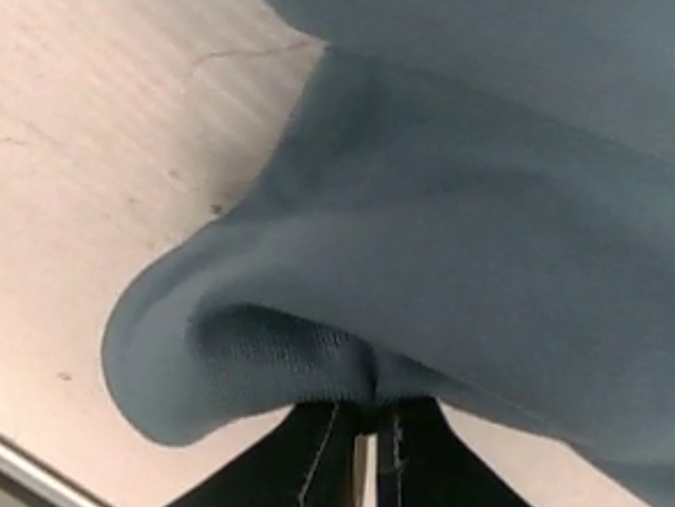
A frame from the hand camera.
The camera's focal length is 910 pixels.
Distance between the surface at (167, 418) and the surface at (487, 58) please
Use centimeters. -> I get 7 cm.
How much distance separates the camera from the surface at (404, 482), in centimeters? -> It's about 9 cm away.
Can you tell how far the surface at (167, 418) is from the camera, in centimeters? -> Depth: 14 cm.
